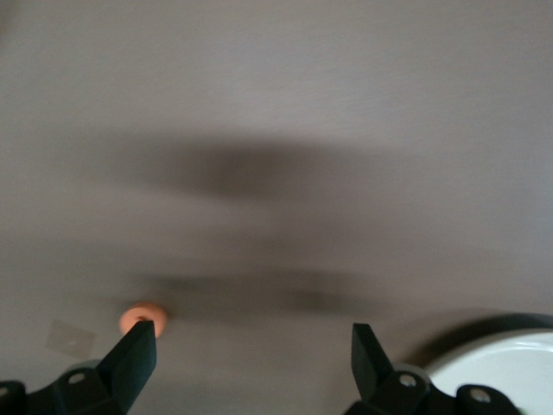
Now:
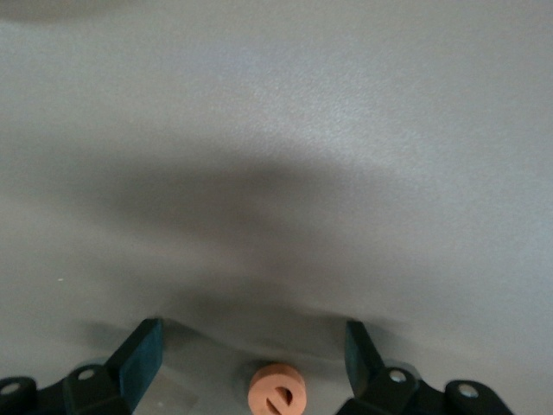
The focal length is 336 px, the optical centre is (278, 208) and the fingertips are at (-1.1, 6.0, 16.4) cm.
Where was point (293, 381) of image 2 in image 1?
[154, 314]
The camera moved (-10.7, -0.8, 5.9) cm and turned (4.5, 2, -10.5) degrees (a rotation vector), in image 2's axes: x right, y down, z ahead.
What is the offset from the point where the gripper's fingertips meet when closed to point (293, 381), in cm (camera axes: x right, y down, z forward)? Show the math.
Match in image 1: (154, 314)
Lens distortion: small
With the camera's turn undone = (154, 314) rotated by (-4.5, -2, 10.5) degrees = (117, 319)
Parallax in x = 117 − 293 = -176 px
Pixels from centre = 117 − 278 = -161 px
Depth = (focal length × move right − pixels from centre × move ahead) / parallax = (336 × (-10.7) − (-161) × 5.9) / (-176) = (-3595.2 − (-949.9)) / (-176) = -2645.3 / (-176) = 15.0 cm
Right of the camera = (x − centre x) × depth / focal length = (293 − 278) × 15.0 / 336 = 0.7 cm
Down from the camera = (y − centre y) × depth / focal length = (381 − 208) × 15.0 / 336 = 7.7 cm
Offset = (right, down, depth) − fingertips = (0.7, 7.7, 15.0) − (-1.1, 6.0, 16.4) = (1.8, 1.7, -1.4) cm
Would closing now pinch that exact spot? maybe
